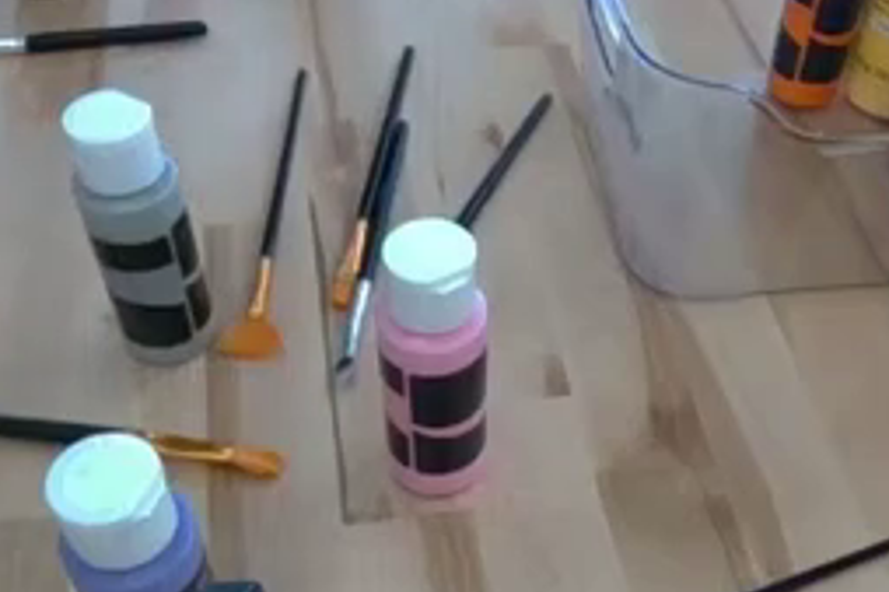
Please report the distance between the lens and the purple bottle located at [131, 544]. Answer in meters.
0.268 m from the camera.
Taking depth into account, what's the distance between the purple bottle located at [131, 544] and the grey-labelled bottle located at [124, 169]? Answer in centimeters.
Looks like 14.2 cm.
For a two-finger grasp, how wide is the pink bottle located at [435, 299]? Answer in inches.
I'd say 1.2 in.
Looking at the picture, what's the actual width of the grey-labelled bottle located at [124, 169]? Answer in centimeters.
3.1 cm wide.
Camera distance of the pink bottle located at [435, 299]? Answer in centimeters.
Roughly 31.7 cm from the viewpoint.
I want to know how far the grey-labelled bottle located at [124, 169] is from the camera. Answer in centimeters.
35.2 cm, roughly.
